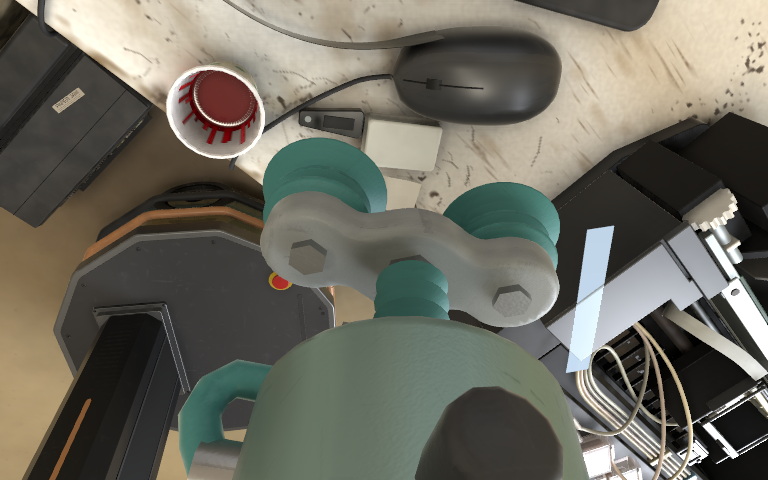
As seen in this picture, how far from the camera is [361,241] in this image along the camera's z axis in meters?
0.11

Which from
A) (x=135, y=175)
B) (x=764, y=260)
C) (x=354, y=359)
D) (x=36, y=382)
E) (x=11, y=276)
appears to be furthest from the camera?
(x=36, y=382)

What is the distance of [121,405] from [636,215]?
2.580ft

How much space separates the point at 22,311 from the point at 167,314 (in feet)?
1.74

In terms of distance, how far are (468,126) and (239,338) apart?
2.737ft

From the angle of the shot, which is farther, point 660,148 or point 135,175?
point 135,175

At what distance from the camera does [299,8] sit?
0.960ft

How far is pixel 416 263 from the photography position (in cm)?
10.6

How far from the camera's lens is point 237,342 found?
3.429 feet

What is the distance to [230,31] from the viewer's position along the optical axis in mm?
294

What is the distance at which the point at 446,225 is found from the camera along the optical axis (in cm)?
11.1

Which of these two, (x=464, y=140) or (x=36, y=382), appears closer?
(x=464, y=140)

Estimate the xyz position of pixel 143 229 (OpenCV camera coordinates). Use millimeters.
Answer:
(-439, -19, 904)

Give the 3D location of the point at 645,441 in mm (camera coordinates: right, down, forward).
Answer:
(234, 180, 443)

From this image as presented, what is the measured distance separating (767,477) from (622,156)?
0.42m

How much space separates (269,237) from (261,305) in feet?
3.06

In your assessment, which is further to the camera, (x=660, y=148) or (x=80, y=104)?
(x=80, y=104)

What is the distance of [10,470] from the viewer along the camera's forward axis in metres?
1.50

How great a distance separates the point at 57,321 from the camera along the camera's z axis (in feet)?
3.14

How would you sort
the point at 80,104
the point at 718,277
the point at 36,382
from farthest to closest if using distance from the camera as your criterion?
the point at 36,382, the point at 80,104, the point at 718,277

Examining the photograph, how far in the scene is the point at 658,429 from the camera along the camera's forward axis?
52.5 centimetres

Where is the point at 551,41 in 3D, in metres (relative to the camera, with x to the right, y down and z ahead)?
(0.109, -0.130, 0.324)

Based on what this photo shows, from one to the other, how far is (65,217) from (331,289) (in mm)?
621
